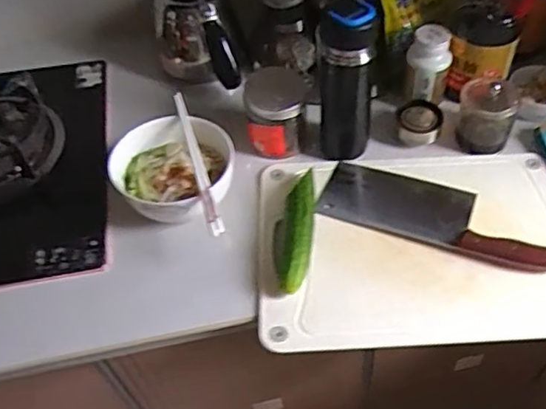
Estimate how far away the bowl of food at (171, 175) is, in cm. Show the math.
Edge pixels: (107, 169), (233, 169)
Physical size ≈ 16.3 cm
Size in pixels = 233 - 107 = 126 px
Focal length ≈ 590 px
Depth = focal length * physical size / size in pixels = 590 * 16.3 / 126 = 76.3 cm
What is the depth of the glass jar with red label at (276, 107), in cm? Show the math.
Edge pixels: (276, 66), (276, 159)
Physical size ≈ 12.8 cm
Size in pixels = 159 - 66 = 93 px
Depth = focal length * physical size / size in pixels = 590 * 12.8 / 93 = 81.2 cm
